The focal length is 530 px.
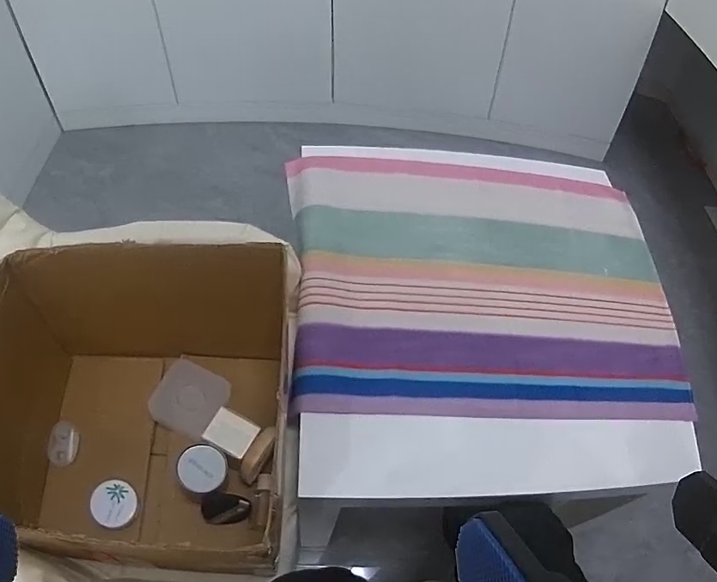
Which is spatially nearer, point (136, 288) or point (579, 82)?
point (136, 288)

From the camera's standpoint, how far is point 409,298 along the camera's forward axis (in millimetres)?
677

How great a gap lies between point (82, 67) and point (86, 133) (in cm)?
25.8

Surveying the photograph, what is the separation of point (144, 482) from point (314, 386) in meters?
0.227

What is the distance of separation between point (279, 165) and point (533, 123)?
2.628ft

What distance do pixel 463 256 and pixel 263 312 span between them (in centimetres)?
30.4

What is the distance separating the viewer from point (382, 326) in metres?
0.648

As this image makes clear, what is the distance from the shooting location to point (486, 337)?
656mm

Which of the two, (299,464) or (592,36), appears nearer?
(299,464)

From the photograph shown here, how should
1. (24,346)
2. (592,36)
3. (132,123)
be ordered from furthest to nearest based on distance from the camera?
(132,123) > (592,36) > (24,346)

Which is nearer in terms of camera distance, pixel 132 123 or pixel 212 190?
pixel 212 190

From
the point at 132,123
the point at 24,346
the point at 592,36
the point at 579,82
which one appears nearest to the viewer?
the point at 24,346

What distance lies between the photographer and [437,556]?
3.035 ft

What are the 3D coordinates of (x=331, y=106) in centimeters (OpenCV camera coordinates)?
(-6.1, -55.7, 152.7)

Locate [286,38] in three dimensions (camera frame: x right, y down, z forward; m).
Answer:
(-0.161, -0.699, 1.329)

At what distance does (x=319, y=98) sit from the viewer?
149.9 centimetres

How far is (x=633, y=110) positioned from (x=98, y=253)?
6.953 ft

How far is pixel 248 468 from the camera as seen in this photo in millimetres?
520

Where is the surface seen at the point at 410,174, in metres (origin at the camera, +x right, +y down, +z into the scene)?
(0.084, -0.180, 0.809)

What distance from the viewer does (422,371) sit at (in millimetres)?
620

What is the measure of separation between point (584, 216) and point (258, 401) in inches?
23.17

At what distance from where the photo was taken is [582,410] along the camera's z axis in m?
0.613

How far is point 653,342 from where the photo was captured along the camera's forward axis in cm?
68.5
